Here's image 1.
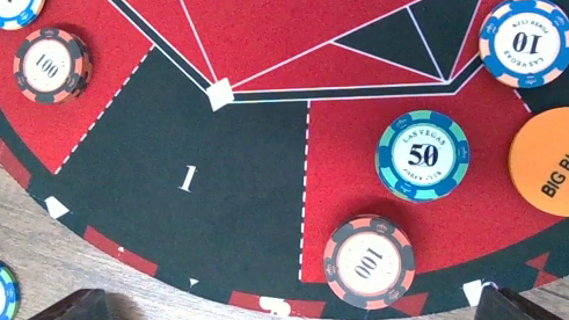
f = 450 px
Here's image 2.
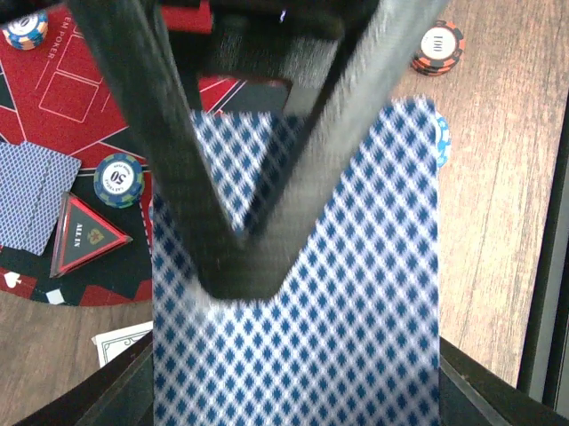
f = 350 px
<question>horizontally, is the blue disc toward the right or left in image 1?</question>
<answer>Right</answer>
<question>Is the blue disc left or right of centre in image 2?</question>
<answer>Left</answer>
